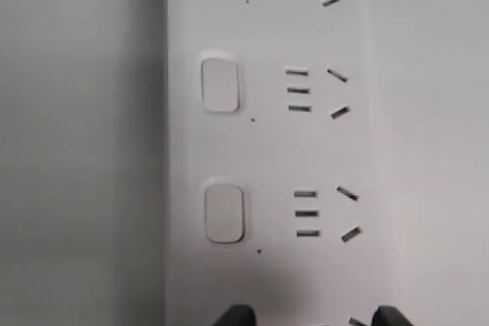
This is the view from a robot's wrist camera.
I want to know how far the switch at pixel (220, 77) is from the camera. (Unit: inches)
Somewhere near 6.3 inches.
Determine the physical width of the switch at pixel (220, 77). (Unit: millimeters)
11 millimeters
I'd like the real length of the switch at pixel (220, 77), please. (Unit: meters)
Around 0.017 meters, longest side.
